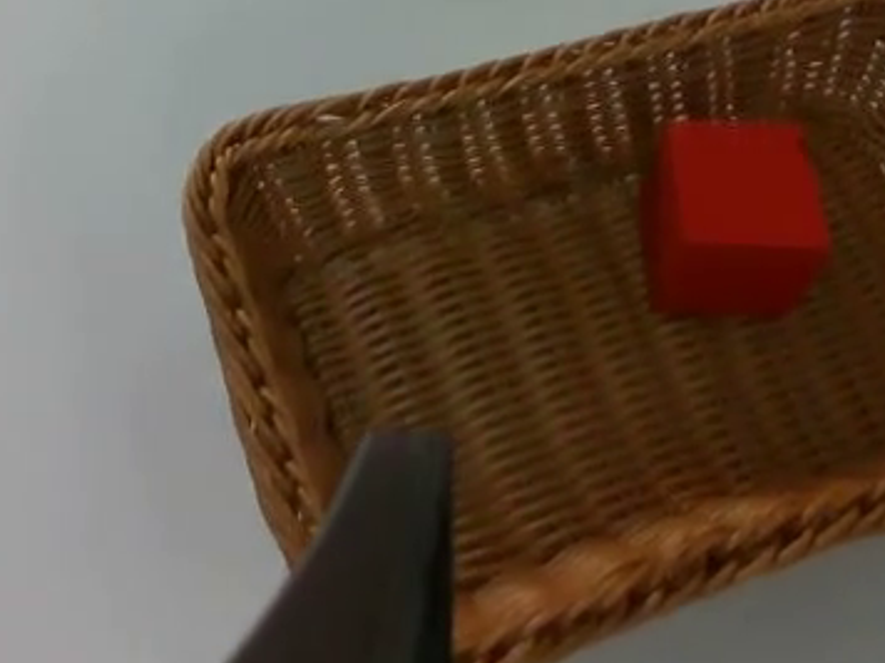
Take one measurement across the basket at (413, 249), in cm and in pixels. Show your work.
True size: about 18.6 cm
Edges: (587, 40), (764, 572)
Size in pixels = sqrt((764 - 587)^2 + (572 - 40)^2) = 561 px
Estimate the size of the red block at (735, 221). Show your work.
True size: about 6.7 cm
Edges: (735, 122), (735, 314)
Size in pixels = 314 - 122 = 192 px
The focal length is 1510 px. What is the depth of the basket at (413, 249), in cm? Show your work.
Depth = focal length * true size / size in pixels = 1510 * 18.6 / 561 = 50.1 cm
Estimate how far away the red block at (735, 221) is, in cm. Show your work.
Depth = focal length * true size / size in pixels = 1510 * 6.7 / 192 = 52.7 cm
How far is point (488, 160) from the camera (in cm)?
53.7
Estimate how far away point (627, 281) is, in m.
0.538
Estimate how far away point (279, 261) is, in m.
0.519
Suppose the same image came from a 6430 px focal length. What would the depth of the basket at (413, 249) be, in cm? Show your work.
Depth = focal length * true size / size in pixels = 6430 * 18.6 / 561 = 213.2 cm
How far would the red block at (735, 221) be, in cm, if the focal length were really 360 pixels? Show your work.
Depth = focal length * true size / size in pixels = 360 * 6.7 / 192 = 12.6 cm
